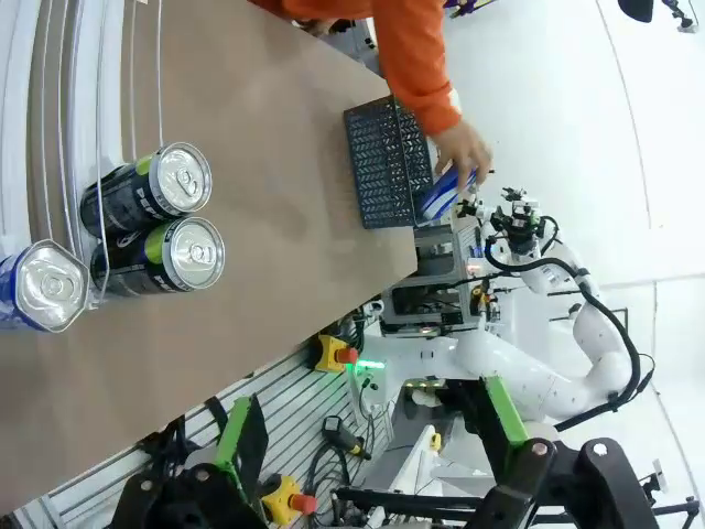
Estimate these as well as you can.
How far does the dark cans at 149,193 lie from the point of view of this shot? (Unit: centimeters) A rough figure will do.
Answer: 26
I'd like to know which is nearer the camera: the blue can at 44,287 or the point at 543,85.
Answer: blue can at 44,287
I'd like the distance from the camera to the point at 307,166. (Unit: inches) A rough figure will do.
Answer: 28
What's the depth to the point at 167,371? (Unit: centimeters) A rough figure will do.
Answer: 41
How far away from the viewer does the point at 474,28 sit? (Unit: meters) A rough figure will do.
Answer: 3.84
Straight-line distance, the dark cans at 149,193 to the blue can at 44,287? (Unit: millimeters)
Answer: 107
